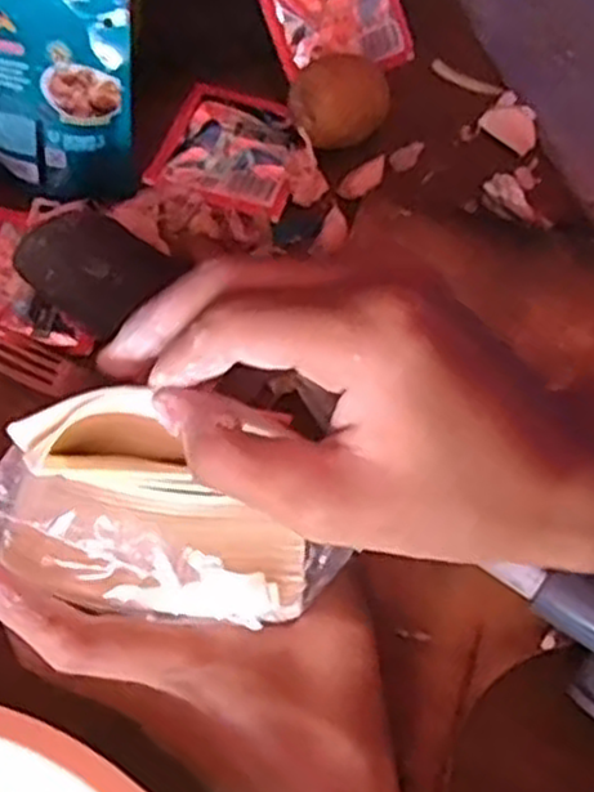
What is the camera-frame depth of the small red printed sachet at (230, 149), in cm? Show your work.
Edges: (148, 164), (287, 201)
Actual span parallel to the image plane ≈ 7.9 cm
Span in pixels = √((287 − 148)² + (201 − 164)²) = 144 px
Focal length ≈ 920 px
Depth = focal length × actual span ÷ span in pixels = 920 × 7.9 ÷ 144 = 50.5 cm
